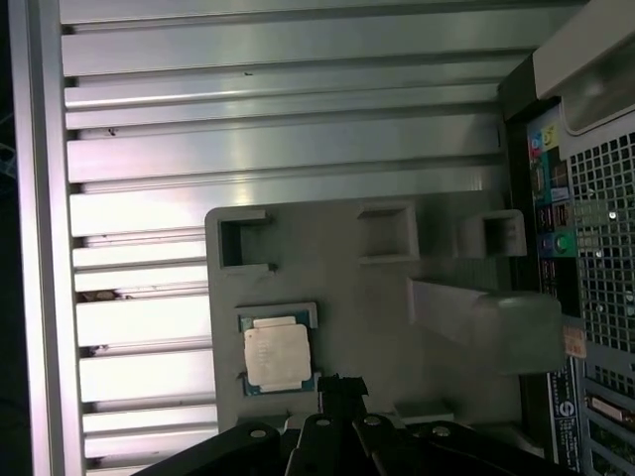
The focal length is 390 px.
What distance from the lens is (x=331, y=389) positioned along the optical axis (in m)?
0.148

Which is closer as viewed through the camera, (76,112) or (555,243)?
(555,243)

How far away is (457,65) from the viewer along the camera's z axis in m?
0.293

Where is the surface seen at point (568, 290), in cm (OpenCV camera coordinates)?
(15.7, 3.0, 24.4)

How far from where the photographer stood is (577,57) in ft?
0.661

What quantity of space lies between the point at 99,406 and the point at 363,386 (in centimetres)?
22.7

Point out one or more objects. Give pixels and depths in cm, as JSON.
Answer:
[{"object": "cpu", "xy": [278, 355], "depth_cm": 26.3}]

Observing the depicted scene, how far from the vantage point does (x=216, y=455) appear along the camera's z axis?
9.5cm

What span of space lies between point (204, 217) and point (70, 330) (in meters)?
0.126

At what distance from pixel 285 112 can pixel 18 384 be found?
124.8 centimetres

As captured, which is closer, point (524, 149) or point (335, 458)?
point (335, 458)

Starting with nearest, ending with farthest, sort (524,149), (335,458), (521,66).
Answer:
(335,458) → (521,66) → (524,149)

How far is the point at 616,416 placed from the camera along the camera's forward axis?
22.6cm

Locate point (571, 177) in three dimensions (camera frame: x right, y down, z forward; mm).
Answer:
(152, -39, 233)

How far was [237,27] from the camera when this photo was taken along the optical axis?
11.44 inches

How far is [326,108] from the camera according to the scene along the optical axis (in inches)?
11.43

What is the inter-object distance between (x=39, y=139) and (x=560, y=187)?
361mm

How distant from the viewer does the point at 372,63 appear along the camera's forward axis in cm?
29.2
